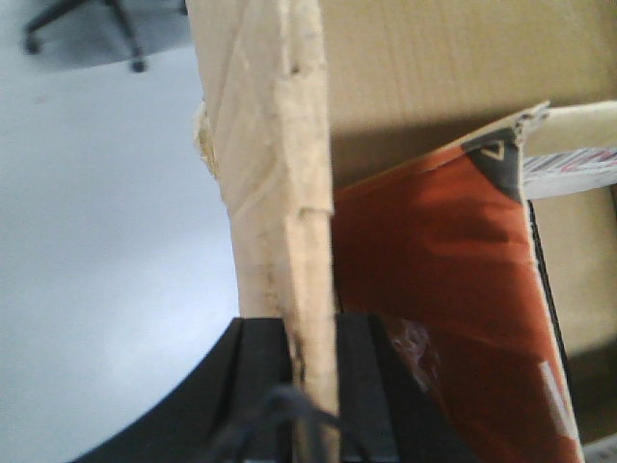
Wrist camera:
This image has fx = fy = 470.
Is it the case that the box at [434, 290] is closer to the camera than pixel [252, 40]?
no

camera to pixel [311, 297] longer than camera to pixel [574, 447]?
no

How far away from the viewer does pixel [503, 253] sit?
Close to 17.1 cm.

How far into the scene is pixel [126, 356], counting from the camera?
Pixel [126, 356] sits about 101.1 cm away.

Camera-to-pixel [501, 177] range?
I'd say 16.6 cm.

